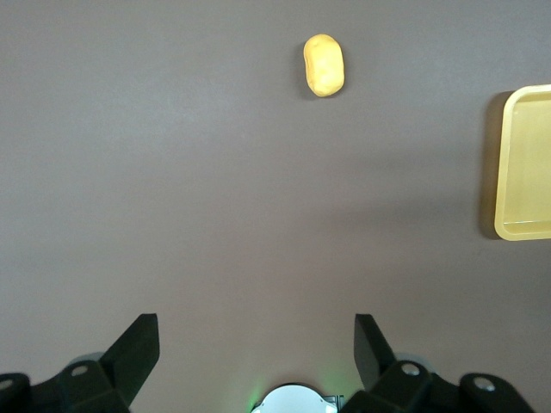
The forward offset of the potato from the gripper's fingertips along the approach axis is 359 mm.
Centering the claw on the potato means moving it 79 mm to the right and 254 mm up.
